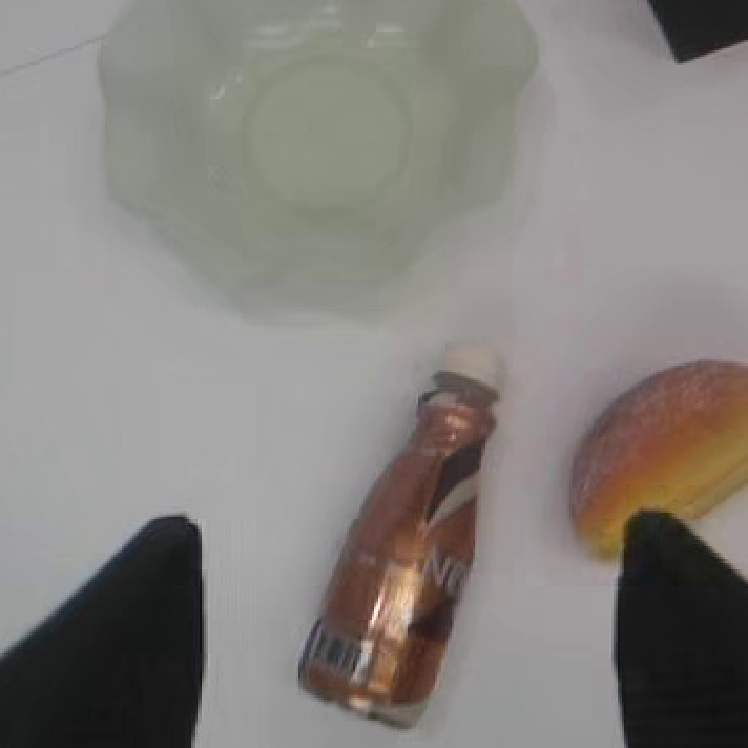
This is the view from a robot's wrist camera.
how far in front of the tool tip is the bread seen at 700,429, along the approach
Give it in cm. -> 29.1
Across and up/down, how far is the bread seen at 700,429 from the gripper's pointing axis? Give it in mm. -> right: 125; down: 128
